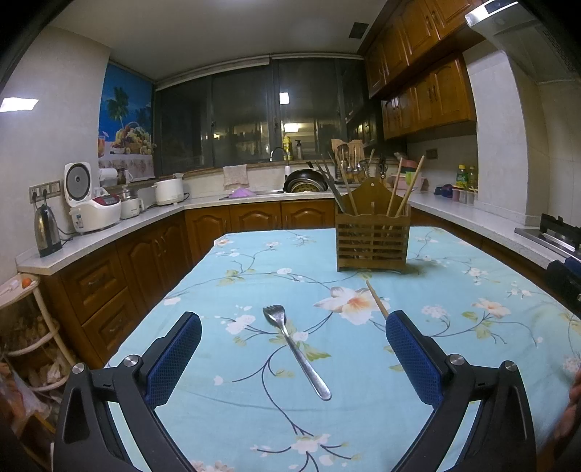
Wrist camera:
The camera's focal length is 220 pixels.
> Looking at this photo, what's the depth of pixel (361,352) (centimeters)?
23.2 cm
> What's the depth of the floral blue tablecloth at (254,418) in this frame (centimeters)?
15.8 cm
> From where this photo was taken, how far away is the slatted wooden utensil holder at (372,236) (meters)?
0.407 m
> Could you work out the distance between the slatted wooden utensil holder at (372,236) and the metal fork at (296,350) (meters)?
0.261 m
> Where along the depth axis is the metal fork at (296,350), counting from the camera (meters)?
0.246 m
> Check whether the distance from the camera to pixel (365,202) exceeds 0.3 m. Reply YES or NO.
YES
